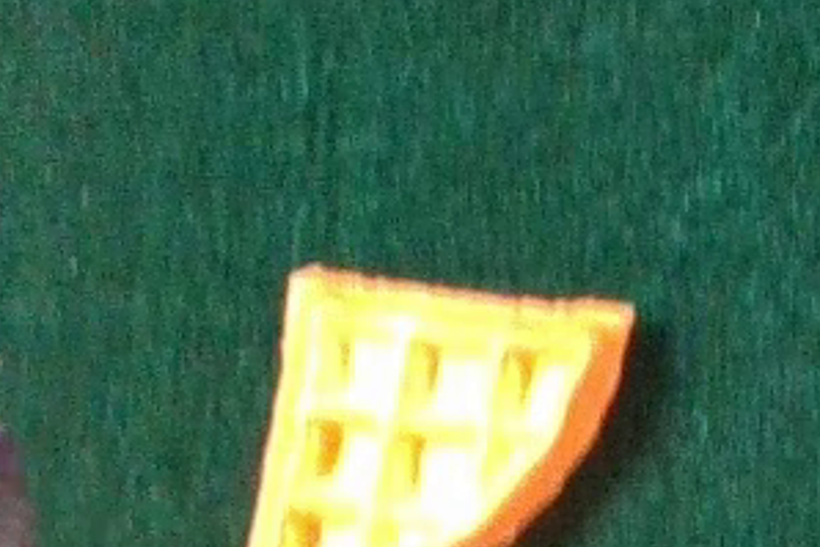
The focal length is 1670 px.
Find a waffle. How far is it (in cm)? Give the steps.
Location: (438, 410)
Edges: (269, 435), (562, 484)
Size in the image = sqrt((562 - 269)**2 + (484 - 435)**2) = 297 px
True size ~ 7.2 cm
Depth = focal length * true size / size in the image = 1670 * 7.2 / 297 = 40.5 cm
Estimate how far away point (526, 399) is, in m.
0.41
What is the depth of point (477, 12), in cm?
45.4
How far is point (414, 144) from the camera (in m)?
0.45
